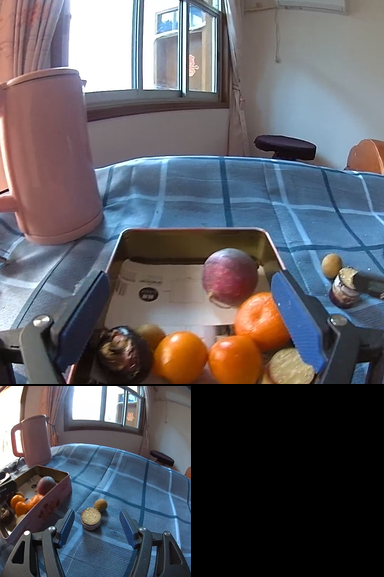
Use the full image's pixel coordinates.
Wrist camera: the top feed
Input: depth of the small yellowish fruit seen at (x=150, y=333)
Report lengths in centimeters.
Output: 14.4 centimeters
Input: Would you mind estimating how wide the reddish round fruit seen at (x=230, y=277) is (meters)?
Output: 0.049 meters
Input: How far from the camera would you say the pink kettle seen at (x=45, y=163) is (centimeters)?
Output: 24.8 centimeters
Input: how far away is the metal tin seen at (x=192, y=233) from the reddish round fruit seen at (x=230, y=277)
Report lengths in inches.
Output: 2.8 inches
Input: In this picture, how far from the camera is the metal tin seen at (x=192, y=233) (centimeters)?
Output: 23.5 centimeters
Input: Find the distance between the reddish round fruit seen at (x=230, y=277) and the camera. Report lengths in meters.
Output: 0.179 meters
